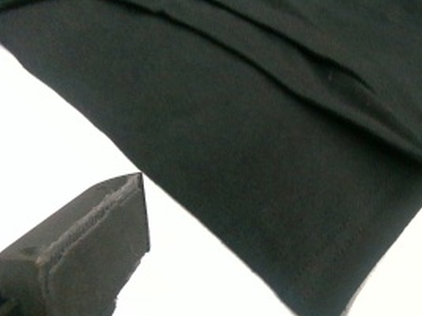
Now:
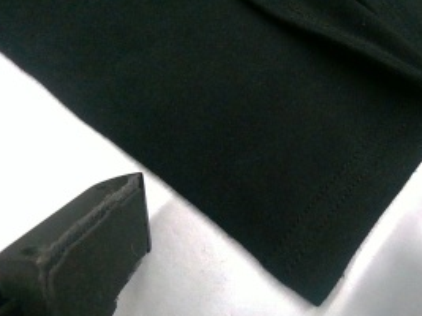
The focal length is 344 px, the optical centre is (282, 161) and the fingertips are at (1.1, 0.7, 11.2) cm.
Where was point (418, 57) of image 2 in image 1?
[411, 133]
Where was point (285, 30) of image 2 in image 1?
[304, 105]
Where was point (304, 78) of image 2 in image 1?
[317, 144]
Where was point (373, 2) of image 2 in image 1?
[376, 86]
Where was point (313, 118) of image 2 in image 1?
[324, 177]
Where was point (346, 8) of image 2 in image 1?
[354, 90]
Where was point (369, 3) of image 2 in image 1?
[372, 87]
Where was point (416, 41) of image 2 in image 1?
[410, 120]
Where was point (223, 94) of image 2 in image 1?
[252, 153]
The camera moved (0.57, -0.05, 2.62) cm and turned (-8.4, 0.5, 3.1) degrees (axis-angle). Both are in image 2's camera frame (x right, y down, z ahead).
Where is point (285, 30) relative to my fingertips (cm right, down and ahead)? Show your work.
In image 1: (304, 105)
Lens distortion: small
Corrected for the turn = (304, 105) rotated by (8.4, -0.5, -3.1) degrees = (297, 51)
Parallax in y = 51 - 30 = 21 px
Pixels from centre = 51 - 161 = -110 px
Depth = (focal length * move down - pixels from centre * move ahead) / parallax = (344 * (-0.05) - (-110) * 2.62) / 21 = (-17.2 - (-288.2)) / 21 = 271 / 21 = 12.9 cm
Right of the camera = (x - centre x) * depth / focal length = (285 - 282) * 12.9 / 344 = 0.1 cm
Down from the camera = (y - centre y) * depth / focal length = (30 - 161) * 12.9 / 344 = -4.9 cm
Offset = (right, down, depth) - fingertips = (0.1, -4.9, 12.9) - (1.1, 0.7, 11.2) = (-1.0, -5.6, 1.7) cm
Is that point where the fingertips would close? no
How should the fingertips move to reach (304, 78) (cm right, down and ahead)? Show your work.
In image 1: (317, 144)
Lens distortion: small
Corrected for the turn = (317, 144) rotated by (8.4, -0.5, -3.1) degrees = (312, 91)
Parallax in y = 91 - 78 = 13 px
Pixels from centre = 91 - 161 = -70 px
Depth = (focal length * move down - pixels from centre * move ahead) / parallax = (344 * (-0.05) - (-70) * 2.62) / 13 = (-17.2 - (-183.4)) / 13 = 166.2 / 13 = 12.8 cm
Right of the camera = (x - centre x) * depth / focal length = (304 - 282) * 12.8 / 344 = 0.8 cm
Down from the camera = (y - centre y) * depth / focal length = (78 - 161) * 12.8 / 344 = -3.1 cm
Offset = (right, down, depth) - fingertips = (0.8, -3.1, 12.8) - (1.1, 0.7, 11.2) = (-0.3, -3.8, 1.6) cm
Is that point where the fingertips would close? no
